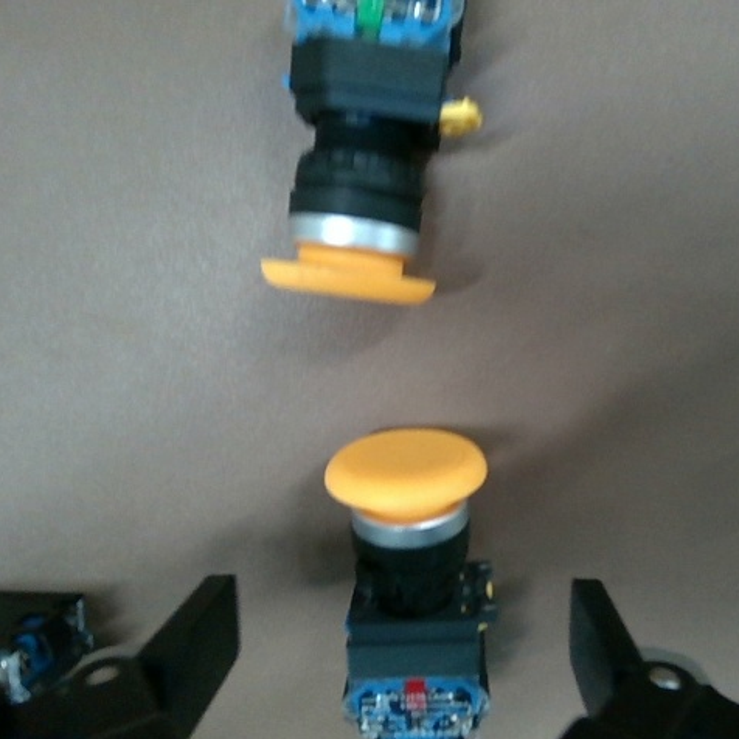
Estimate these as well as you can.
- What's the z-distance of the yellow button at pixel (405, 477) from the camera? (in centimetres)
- 13.8 cm
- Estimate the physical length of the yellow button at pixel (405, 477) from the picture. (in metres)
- 0.039 m
